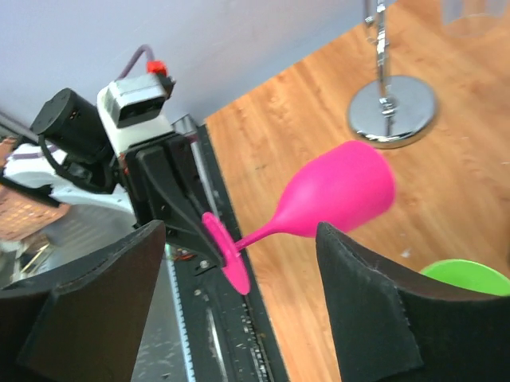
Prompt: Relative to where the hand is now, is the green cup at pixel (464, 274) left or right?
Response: right

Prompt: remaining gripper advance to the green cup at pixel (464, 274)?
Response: roughly 0.040 m

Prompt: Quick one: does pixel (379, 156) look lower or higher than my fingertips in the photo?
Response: higher

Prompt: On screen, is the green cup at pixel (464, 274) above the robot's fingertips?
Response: no

